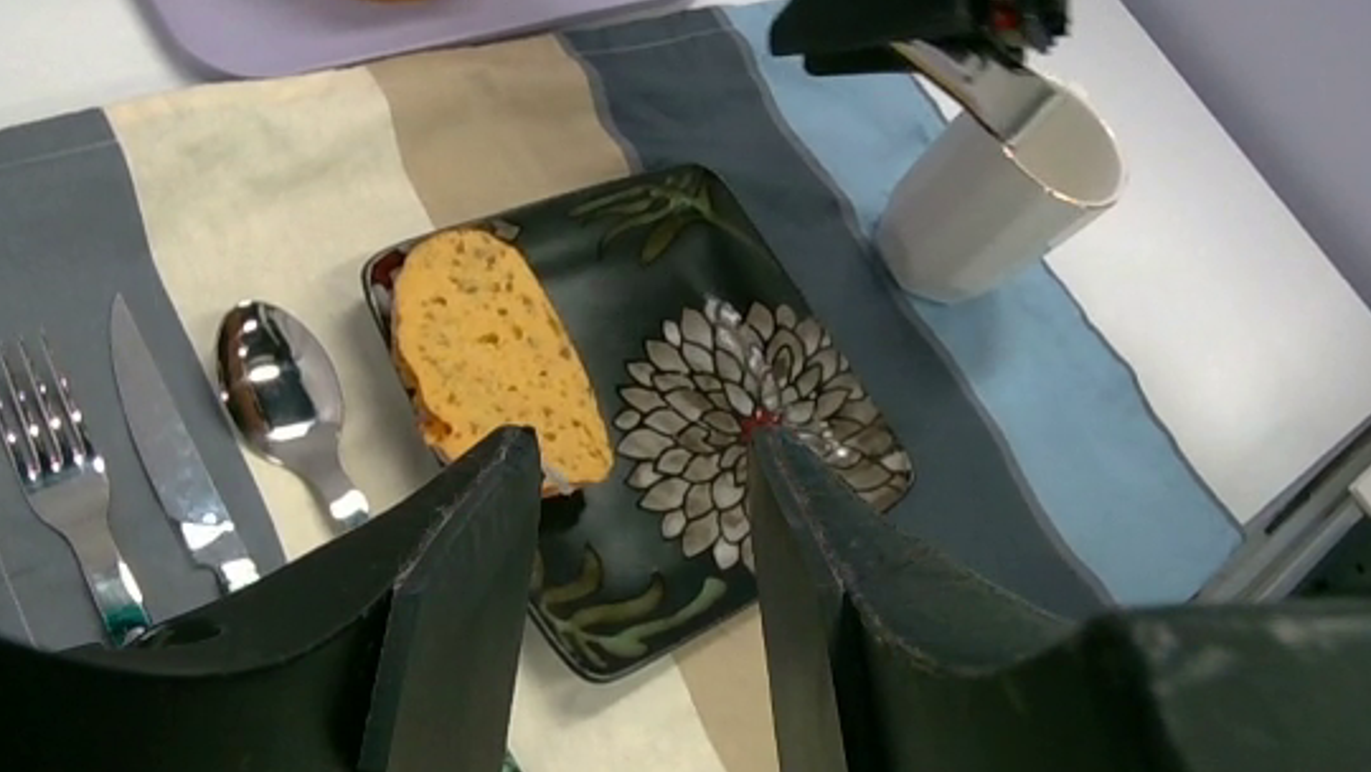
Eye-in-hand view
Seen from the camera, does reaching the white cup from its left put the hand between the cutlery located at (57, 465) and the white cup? yes
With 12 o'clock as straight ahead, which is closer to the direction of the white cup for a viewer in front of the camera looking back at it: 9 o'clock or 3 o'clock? 9 o'clock
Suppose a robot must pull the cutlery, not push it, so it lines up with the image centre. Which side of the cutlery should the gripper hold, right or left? right
